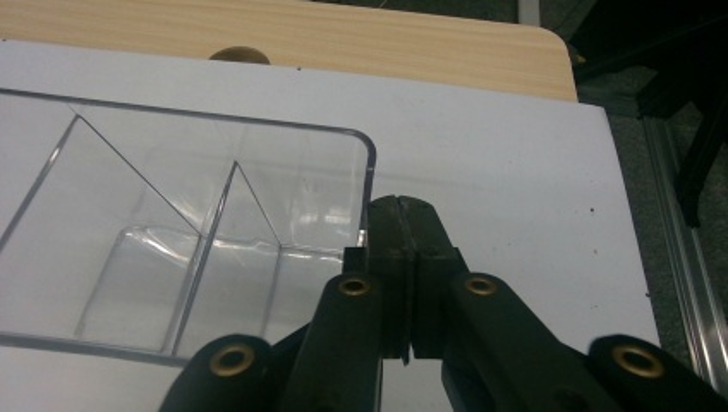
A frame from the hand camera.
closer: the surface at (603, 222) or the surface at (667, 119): surface at (603, 222)
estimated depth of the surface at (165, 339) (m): 0.169
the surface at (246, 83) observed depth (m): 0.237
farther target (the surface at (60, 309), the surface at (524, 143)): surface at (524, 143)
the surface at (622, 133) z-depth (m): 1.010
